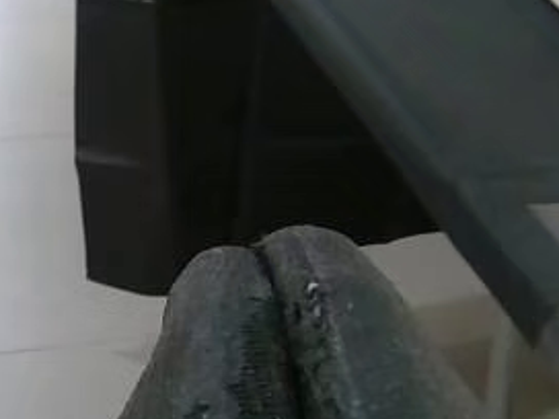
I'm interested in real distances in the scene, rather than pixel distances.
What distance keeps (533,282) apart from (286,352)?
7.82 inches

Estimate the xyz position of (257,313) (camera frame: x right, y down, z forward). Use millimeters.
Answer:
(-2, 9, 76)

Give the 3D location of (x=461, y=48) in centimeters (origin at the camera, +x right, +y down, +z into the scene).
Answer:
(7.8, -7.0, 36.8)

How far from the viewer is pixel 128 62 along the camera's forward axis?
79.3 cm

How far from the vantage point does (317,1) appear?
0.404m

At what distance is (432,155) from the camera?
1.013ft

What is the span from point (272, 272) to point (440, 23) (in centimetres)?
32.6

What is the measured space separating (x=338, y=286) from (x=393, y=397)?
16mm

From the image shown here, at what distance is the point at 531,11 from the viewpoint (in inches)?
16.14

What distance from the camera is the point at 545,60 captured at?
14.55 inches

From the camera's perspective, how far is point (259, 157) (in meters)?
0.907

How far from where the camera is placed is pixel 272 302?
7.8 centimetres

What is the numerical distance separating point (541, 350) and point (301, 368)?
0.657ft

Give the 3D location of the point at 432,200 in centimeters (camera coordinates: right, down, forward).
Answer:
(5.5, -0.3, 30.6)

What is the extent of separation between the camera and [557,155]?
0.313 meters

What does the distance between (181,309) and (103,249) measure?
2.895 feet

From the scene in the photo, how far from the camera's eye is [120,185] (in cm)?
88.0
